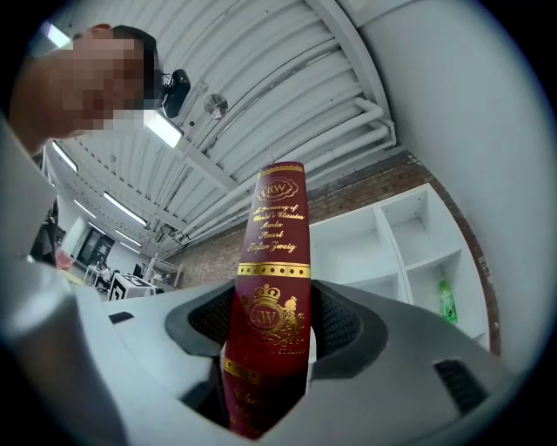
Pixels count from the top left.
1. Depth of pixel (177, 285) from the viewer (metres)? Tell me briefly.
2.210 m from the camera.
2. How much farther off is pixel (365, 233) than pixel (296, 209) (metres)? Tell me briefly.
Just about 0.614 m.
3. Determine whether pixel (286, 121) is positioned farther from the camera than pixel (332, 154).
yes
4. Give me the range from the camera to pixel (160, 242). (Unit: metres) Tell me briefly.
Approximately 3.192 m.
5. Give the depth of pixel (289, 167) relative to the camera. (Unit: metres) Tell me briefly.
It's 0.111 m away.
